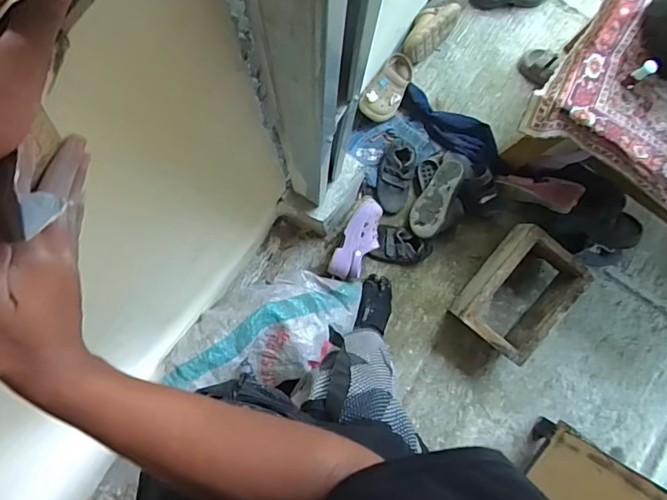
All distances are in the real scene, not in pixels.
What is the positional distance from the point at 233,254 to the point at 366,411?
0.616 m

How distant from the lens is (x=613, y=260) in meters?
1.401

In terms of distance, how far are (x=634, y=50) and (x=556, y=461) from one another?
961 millimetres

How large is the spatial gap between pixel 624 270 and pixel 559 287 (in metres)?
0.301

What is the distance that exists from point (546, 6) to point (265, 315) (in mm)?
1347

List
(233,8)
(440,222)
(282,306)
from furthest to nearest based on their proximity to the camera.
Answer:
1. (440,222)
2. (282,306)
3. (233,8)

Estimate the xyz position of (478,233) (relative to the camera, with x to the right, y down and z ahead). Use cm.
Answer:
(42.2, -4.9, 134.6)

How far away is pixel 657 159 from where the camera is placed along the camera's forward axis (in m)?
0.955

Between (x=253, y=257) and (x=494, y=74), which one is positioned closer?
(x=253, y=257)

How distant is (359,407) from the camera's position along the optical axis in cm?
56.4

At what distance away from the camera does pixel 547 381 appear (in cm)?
132.0

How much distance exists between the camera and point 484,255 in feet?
4.370

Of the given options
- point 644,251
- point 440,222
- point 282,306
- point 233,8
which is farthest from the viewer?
point 644,251

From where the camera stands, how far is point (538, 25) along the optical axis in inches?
58.67

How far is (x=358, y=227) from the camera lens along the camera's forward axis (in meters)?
1.227

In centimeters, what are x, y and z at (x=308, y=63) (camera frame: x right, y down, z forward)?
(-2.1, -15.8, 39.2)

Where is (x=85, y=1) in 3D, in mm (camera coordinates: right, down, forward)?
(-135, -135, 252)

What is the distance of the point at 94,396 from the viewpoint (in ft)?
0.927

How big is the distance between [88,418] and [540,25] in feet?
5.504

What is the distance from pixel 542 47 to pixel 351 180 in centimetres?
81.6

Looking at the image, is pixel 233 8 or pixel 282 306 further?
pixel 282 306

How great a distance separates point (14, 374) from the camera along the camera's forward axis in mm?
270
